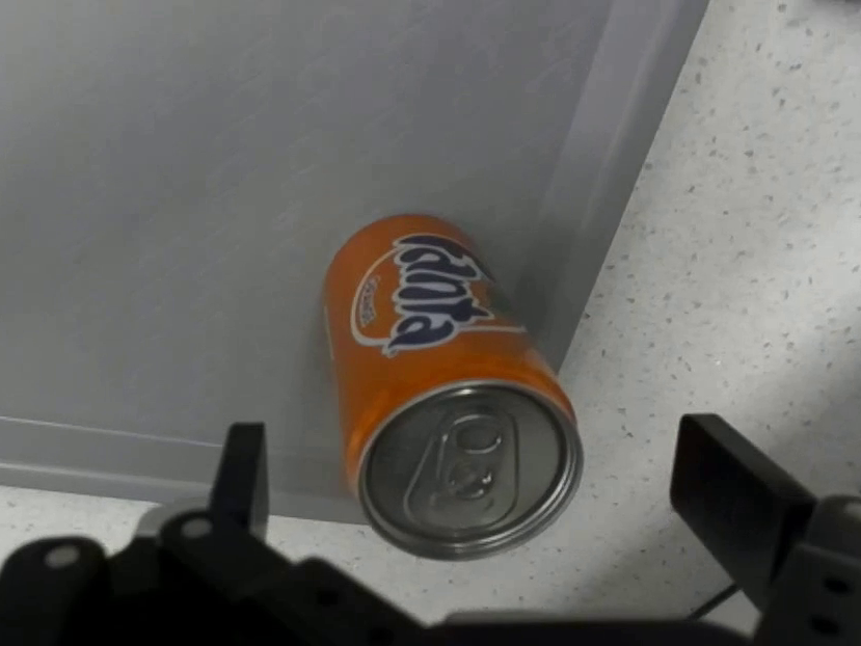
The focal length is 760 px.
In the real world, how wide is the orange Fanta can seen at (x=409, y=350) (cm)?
Width-wise, the orange Fanta can seen at (x=409, y=350) comes in at 5 centimeters.

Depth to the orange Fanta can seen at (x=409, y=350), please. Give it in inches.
Seen from the camera, the orange Fanta can seen at (x=409, y=350) lies at a depth of 7 inches.

